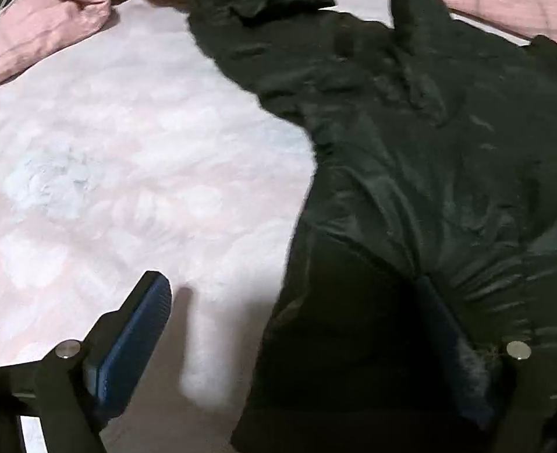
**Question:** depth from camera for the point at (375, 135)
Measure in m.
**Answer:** 0.173 meters.

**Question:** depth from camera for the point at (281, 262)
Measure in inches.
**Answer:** Roughly 6.0 inches from the viewpoint.

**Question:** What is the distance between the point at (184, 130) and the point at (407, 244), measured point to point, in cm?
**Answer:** Straight line: 15.3 centimeters.

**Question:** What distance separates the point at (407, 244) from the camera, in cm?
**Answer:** Around 13.7 centimeters.

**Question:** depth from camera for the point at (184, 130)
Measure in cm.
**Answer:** That's 21.6 centimeters.

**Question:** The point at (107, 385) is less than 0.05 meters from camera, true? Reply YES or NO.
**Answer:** NO

